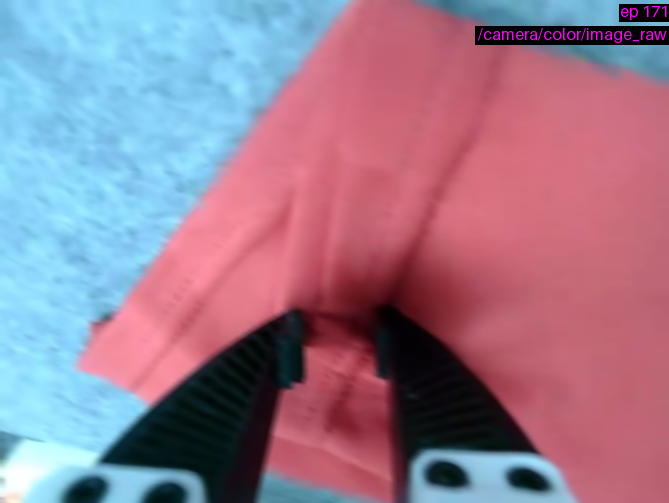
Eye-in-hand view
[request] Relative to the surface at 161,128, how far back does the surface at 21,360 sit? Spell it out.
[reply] seventy-three millimetres
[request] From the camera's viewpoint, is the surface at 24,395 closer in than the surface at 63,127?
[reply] no
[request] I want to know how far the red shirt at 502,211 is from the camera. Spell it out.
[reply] one hundred millimetres
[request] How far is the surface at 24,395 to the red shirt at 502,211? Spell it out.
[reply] one hundred ninety millimetres
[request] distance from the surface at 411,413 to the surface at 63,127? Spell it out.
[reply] ninety-one millimetres
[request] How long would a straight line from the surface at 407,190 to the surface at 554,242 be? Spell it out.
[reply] thirty-three millimetres
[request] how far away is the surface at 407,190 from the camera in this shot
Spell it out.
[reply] ninety-nine millimetres
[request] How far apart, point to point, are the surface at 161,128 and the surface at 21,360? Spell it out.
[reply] one hundred twenty-three millimetres
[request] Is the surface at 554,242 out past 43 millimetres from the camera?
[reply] yes
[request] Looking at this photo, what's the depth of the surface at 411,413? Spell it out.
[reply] eighty-nine millimetres
